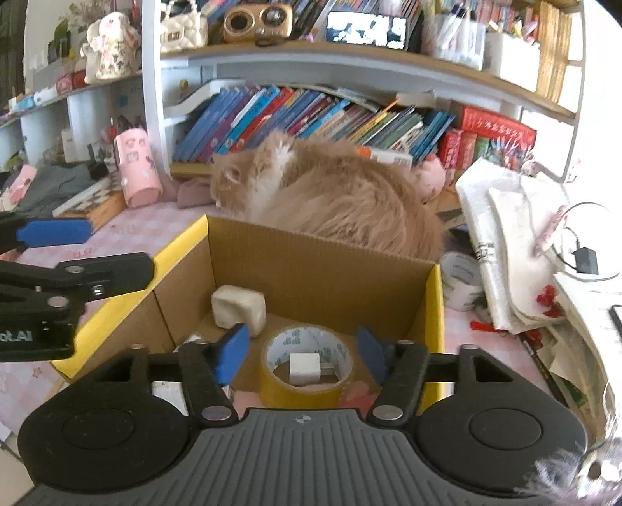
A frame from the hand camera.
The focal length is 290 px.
The camera is separated from the surface at [162, 309] by 10 in.
In this image, the depth of the surface at [338, 261] is roughly 11 in.
Along the camera's viewing axis, the surface at [130, 303] is 8 in out.
